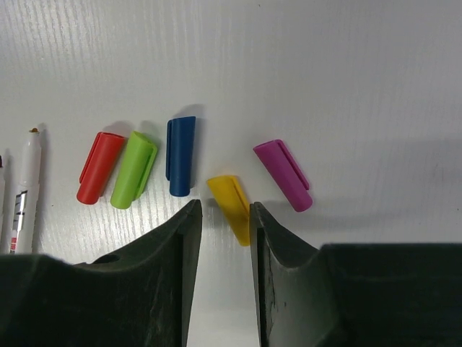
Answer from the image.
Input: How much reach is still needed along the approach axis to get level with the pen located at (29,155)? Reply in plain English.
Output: The approach-axis offset between the TCP and the pen is 1.8 cm.
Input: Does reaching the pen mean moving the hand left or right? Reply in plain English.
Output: With the gripper as reference, the pen sits to the left.
